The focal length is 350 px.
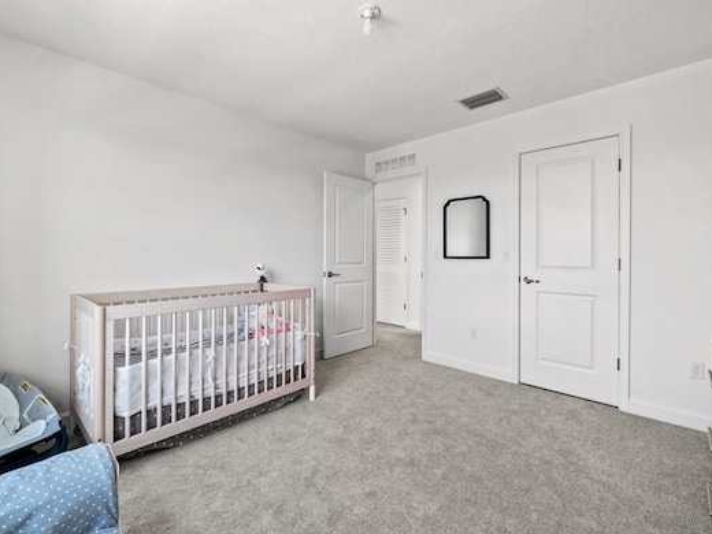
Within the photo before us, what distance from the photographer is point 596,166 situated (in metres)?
2.45

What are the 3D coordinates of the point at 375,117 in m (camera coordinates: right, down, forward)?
(0.18, -1.30, 3.00)

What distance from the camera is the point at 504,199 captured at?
294cm

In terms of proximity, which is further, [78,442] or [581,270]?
[581,270]

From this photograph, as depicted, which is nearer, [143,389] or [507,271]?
[143,389]

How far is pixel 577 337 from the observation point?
2.58 meters

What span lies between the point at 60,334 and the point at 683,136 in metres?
4.04

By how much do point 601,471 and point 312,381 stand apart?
5.84 feet

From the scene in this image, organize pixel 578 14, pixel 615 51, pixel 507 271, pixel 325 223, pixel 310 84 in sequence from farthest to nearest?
1. pixel 325 223
2. pixel 507 271
3. pixel 310 84
4. pixel 615 51
5. pixel 578 14

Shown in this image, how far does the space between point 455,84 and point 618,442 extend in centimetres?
245

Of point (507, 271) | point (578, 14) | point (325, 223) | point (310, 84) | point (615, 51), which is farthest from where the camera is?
point (325, 223)

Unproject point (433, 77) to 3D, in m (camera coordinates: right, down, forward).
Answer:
(0.52, -1.27, 2.29)

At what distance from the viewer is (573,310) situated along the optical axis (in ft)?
8.52

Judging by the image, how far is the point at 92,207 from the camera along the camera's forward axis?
2305mm

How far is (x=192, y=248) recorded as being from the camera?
2764mm

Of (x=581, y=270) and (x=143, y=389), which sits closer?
(x=143, y=389)

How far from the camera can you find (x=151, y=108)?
8.28 feet

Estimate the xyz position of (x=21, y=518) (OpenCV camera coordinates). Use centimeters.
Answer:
(-88, 66, 98)

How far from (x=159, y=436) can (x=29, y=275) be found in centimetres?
122

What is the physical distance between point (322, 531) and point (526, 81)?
2788mm

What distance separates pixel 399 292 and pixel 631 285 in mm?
3259

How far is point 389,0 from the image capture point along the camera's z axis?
5.25ft

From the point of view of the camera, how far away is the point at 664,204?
216 cm
